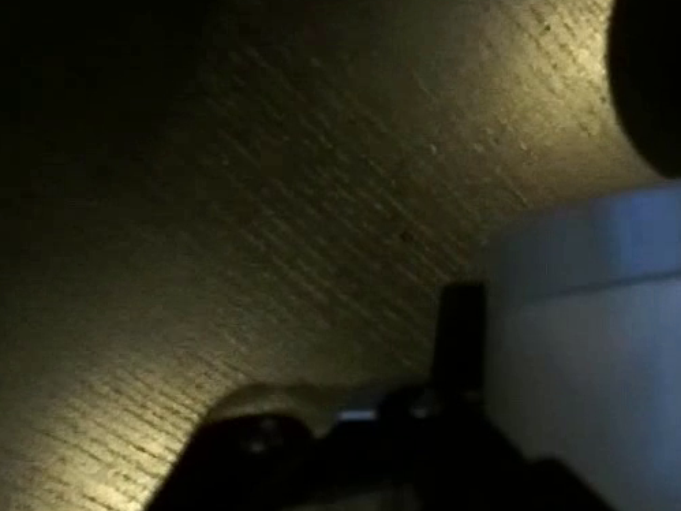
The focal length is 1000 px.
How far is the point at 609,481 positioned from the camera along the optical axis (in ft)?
0.41

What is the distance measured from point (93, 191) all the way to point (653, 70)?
0.17 metres

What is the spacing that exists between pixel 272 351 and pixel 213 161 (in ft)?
0.21

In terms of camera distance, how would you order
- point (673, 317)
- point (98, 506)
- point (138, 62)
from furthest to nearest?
1. point (98, 506)
2. point (138, 62)
3. point (673, 317)

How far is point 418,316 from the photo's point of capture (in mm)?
328

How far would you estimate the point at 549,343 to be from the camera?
136mm

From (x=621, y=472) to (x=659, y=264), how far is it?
0.092 ft

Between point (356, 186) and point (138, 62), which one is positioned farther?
point (356, 186)

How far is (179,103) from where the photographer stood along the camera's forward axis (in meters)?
0.28

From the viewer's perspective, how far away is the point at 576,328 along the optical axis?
0.13 m

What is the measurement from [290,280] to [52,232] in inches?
2.66

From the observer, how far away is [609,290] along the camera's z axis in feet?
0.43

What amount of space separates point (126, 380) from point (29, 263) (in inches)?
1.82

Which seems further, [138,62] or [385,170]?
[385,170]

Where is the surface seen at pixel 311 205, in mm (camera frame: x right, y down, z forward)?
(-8, -15, 304)

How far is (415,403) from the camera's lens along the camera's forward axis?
12.2cm

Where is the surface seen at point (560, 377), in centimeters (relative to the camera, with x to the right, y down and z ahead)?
(3.0, 1.7, 13.3)

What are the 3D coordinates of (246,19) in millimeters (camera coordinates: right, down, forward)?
(-25, -64, 279)

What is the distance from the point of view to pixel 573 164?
31.7 cm

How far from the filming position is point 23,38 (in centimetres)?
27.1

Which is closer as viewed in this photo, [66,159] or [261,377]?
[66,159]

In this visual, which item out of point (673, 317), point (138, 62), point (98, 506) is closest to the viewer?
point (673, 317)
